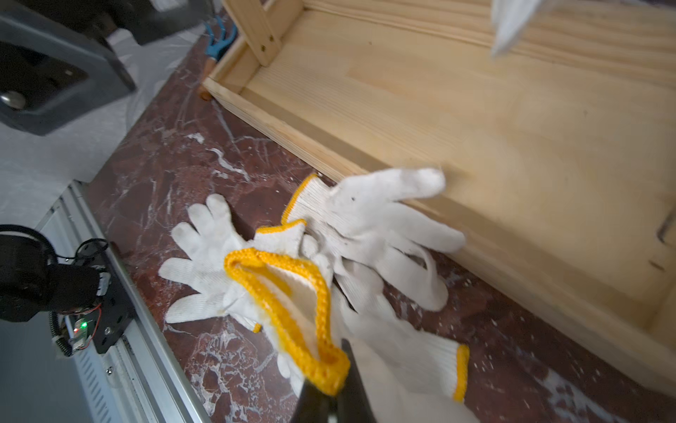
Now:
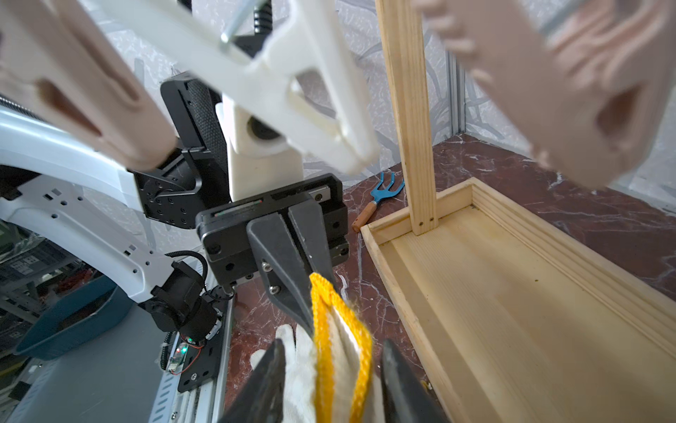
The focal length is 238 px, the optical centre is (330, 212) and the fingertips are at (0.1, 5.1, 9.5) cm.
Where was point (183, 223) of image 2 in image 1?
out of view
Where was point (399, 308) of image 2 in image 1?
[276, 133]
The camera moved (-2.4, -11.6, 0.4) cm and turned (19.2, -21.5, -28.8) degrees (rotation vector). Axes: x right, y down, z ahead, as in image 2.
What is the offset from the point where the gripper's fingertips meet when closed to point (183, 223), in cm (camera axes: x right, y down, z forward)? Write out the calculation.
Match in image 1: out of view, so can't triangulate
Estimated depth ≈ 23.4 cm
Right of the camera ≈ -14.5 cm
Down from the camera ≈ 0.9 cm
From the fingertips = (right, down, depth) - fingertips = (-14.5, 0.9, 23.4) - (0.1, 5.1, 9.5) = (-14.6, -4.2, 13.9) cm
Between the fingers? no
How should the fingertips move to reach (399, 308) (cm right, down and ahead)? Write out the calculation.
Match in image 1: (276, 133)
Lens distortion: small, but non-square pixels can throw off triangulation
Estimated depth ≈ 32.3 cm
Right of the camera ≈ 9.3 cm
Down from the camera ≈ 12.1 cm
From the fingertips = (right, down, depth) - fingertips = (9.3, 12.1, 32.3) - (0.1, 5.1, 9.5) = (9.2, 7.0, 22.8) cm
Between the fingers? no
